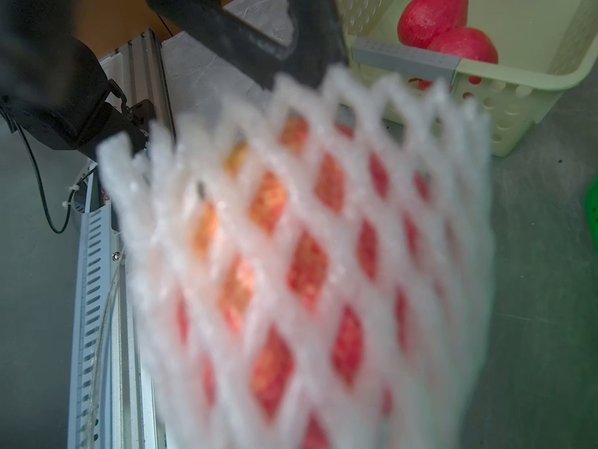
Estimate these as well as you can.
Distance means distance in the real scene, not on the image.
> Pixel column 579, row 170 from pixel column 563, row 312, distance?
About 10.7 cm
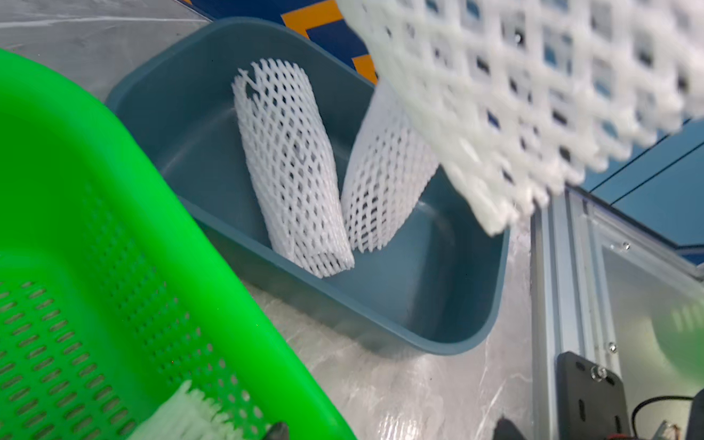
> Pixel column 216, row 341 from pixel column 189, row 55, distance?
About 17.5 cm
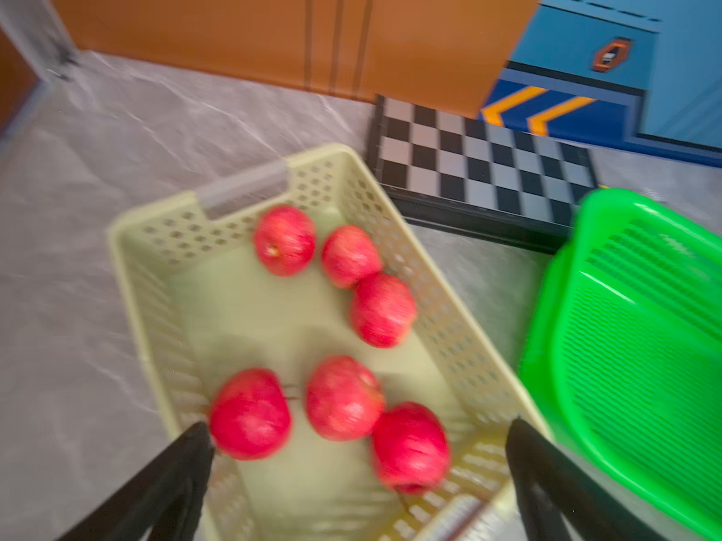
> Pixel column 664, row 131 from pixel column 631, row 451, distance?
About 51.4 cm
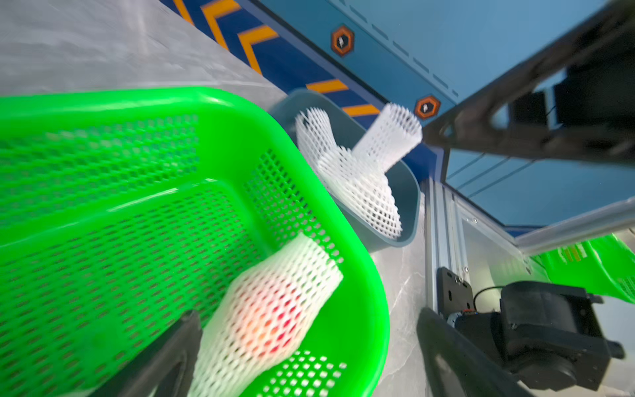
> Pixel column 269, row 229 from pixel column 55, row 356, distance?
About 18.0 cm
